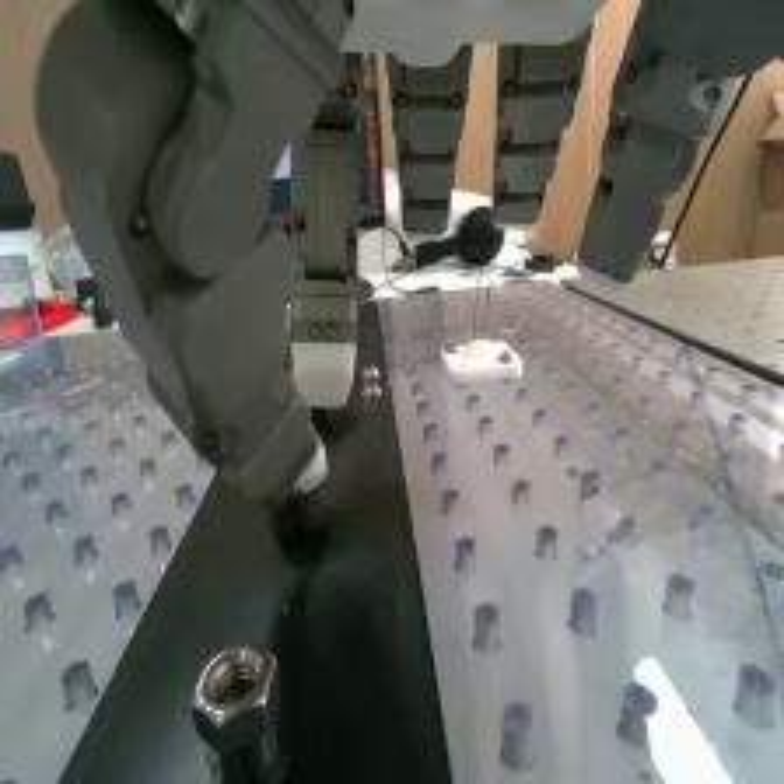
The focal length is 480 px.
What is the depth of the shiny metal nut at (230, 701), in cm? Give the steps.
Physical span: about 1.3 cm
Edge pixels: (194, 701), (274, 701)
Apparent span = 274 - 194 = 80 px
Distance = focal length * physical span / apparent span = 480 * 1.3 / 80 = 7.8 cm
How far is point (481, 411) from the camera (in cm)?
22.2
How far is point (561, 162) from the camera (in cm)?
256.5
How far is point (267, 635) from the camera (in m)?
0.107
